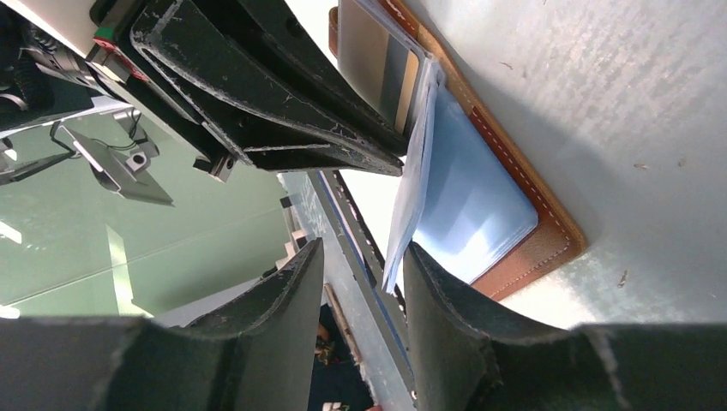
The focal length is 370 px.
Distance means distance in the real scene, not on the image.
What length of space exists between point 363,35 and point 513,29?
86 mm

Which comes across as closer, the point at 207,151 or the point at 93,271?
the point at 207,151

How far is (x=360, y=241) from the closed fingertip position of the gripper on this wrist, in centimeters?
22.6

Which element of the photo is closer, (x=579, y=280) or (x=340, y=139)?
(x=579, y=280)

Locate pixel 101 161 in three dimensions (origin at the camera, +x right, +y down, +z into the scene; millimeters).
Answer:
(-582, -97, 803)

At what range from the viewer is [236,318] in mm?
74

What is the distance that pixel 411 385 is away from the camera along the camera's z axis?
0.376 meters

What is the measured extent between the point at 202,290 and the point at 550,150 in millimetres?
2215

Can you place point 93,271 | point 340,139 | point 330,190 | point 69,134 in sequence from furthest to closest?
point 93,271
point 69,134
point 330,190
point 340,139

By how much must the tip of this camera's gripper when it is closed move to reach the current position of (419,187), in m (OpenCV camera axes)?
(0.023, -0.024, 0.001)

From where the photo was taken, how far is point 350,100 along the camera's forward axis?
16.6cm

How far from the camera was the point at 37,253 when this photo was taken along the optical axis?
147.4 cm

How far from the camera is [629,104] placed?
0.083 meters

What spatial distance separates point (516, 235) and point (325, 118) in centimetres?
9.0

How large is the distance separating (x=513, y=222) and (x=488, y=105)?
4.1 cm

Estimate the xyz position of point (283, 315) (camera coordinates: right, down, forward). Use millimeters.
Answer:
(-17, 23, 76)

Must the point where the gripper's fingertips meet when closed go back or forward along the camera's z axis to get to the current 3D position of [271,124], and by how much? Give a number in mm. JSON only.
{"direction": "forward", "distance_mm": 30}

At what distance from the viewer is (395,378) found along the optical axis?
44.1 cm

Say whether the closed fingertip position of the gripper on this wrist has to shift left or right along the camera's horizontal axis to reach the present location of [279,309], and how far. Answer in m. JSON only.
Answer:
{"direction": "left", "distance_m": 0.017}

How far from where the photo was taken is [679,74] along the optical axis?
2.84 inches

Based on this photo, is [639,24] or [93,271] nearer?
[639,24]

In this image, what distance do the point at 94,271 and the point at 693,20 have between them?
2064 mm

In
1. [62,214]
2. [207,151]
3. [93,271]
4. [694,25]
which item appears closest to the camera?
[694,25]

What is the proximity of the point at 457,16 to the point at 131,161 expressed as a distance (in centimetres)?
107.1

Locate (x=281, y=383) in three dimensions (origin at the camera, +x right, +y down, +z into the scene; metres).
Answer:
(-0.017, 0.035, 0.072)

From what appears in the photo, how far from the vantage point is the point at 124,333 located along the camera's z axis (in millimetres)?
32

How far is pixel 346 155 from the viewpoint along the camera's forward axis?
0.181 metres
